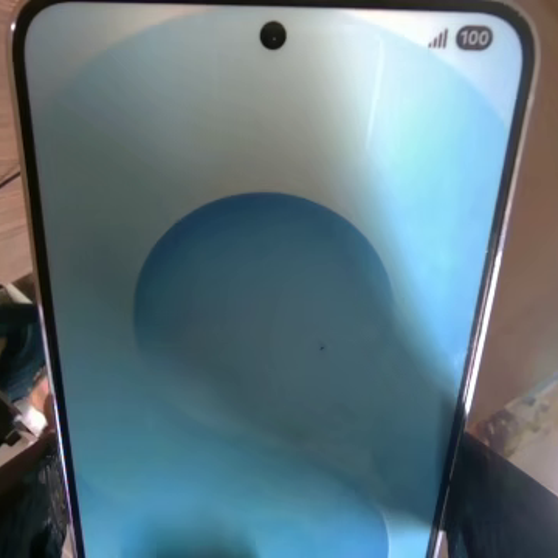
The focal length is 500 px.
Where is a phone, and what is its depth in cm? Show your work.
Location: (272, 144)
Edges: (37, 279), (493, 279)
Apparent size = 493 - 37 = 456 px
Physical size ~ 7.1 cm
Distance from the camera = focal length * physical size / apparent size = 500 * 7.1 / 456 = 7.8 cm
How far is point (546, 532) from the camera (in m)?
0.061
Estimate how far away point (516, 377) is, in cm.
91.1
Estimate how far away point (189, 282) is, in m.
0.079
